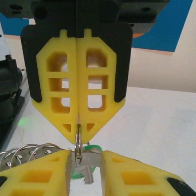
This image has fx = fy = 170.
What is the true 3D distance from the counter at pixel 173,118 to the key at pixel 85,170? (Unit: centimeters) 45.6 centimeters
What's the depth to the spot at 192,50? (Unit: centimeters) 67.9 centimeters
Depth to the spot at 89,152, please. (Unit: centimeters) 10.1 centimeters
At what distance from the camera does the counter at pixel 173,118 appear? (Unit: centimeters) 51.0 centimeters
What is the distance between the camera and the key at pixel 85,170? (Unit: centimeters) 11.0 centimeters
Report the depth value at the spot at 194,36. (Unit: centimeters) 65.5 centimeters
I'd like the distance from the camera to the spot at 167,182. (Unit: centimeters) 6.4 centimeters
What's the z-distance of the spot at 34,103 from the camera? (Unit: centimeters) 9.2 centimeters
